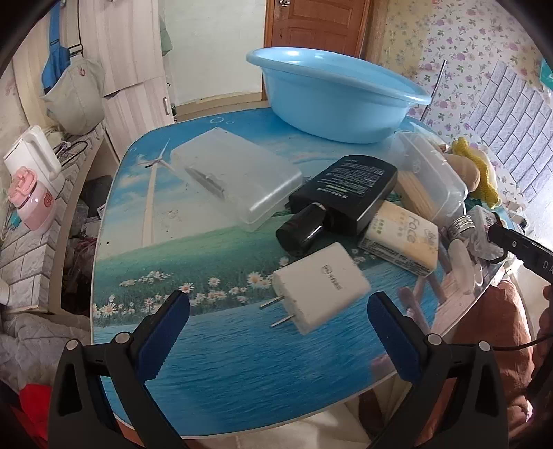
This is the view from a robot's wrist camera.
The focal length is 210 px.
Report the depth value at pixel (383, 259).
15.0 cm.
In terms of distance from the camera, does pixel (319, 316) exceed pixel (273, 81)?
No.
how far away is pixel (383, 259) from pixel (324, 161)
12.1 cm.
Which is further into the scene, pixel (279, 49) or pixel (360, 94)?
Pixel (279, 49).
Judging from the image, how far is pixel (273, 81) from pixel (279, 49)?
12.9 cm.
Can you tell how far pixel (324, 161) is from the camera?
21.5 cm.
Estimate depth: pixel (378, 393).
9.4 cm.
